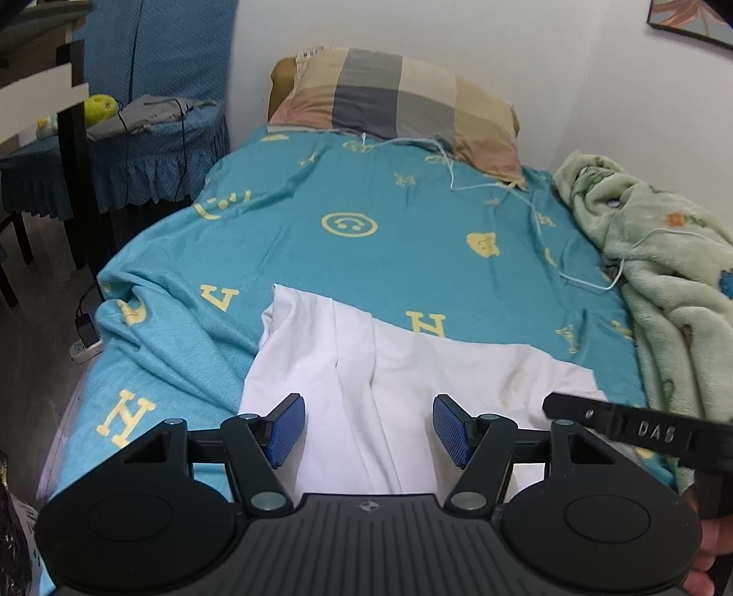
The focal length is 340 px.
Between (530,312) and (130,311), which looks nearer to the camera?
(130,311)

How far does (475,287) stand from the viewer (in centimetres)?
39.8

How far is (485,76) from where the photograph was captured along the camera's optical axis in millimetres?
939

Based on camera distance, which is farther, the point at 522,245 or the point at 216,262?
the point at 522,245

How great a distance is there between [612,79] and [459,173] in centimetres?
84.9

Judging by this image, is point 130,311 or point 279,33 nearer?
point 130,311

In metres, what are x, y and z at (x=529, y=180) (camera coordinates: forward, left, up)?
(0.874, -0.476, 0.411)

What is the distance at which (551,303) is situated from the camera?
0.427 meters

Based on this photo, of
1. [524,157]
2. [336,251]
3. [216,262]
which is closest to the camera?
[216,262]

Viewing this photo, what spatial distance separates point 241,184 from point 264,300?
0.880ft

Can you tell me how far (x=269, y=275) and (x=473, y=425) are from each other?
280 mm

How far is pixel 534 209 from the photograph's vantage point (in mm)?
687

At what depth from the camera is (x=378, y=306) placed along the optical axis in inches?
13.17

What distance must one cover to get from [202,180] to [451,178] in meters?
0.641

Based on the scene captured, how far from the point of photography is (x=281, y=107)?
785 mm

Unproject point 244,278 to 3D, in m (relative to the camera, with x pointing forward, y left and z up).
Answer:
(0.326, 0.126, 0.041)

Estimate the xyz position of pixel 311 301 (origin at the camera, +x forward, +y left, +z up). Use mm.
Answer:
(240, 41, 12)

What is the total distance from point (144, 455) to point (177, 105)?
98.1cm

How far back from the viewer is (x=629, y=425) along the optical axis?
180 mm

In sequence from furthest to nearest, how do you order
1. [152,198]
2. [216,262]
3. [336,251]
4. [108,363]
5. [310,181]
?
[152,198], [310,181], [336,251], [216,262], [108,363]

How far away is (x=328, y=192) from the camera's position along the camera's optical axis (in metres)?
0.500

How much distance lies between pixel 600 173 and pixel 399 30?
30.59 inches

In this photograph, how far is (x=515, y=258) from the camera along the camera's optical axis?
0.490 metres
